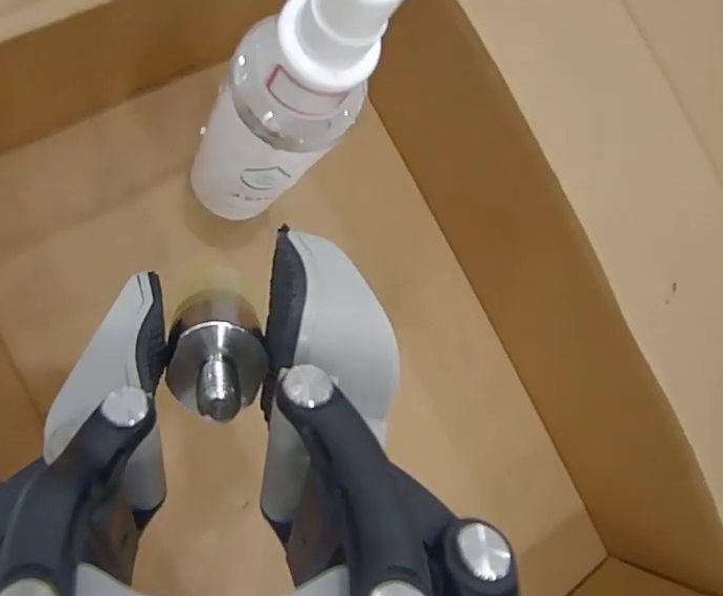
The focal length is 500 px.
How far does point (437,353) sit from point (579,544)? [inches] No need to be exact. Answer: approx 5 in
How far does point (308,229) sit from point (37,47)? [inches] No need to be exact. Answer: approx 5 in
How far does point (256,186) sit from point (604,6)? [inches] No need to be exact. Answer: approx 10 in
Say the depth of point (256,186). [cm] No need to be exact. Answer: Roughly 17 cm.
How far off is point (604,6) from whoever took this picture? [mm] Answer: Roughly 307 mm from the viewpoint.
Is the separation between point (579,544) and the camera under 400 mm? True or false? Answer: true
